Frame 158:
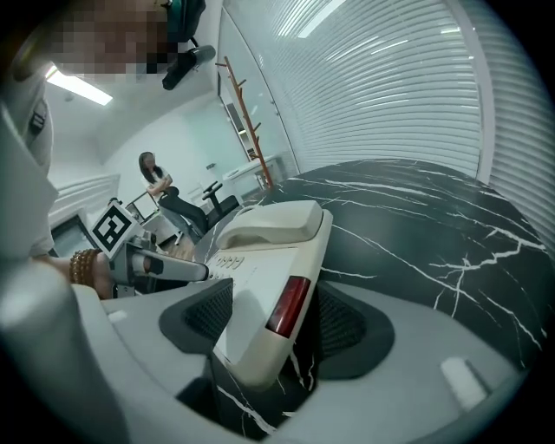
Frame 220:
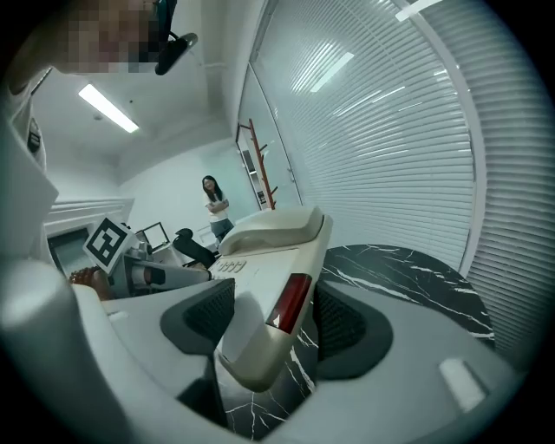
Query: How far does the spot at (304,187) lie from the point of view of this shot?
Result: Around 106.7cm.
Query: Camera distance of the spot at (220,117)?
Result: Roughly 267.3cm from the viewpoint.
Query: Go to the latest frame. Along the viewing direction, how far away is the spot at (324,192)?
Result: The depth is 87.8cm.
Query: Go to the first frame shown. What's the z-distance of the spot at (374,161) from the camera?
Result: I'd say 41.2cm.
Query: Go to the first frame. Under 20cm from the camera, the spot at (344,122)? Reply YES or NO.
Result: NO
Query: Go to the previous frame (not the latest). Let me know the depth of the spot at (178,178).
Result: 255.0cm.
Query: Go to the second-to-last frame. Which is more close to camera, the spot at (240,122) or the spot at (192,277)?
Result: The nearer one is the spot at (192,277).
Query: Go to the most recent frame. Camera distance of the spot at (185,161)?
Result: Estimated at 261.9cm.
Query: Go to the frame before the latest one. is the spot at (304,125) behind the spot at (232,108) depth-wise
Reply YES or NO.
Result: NO
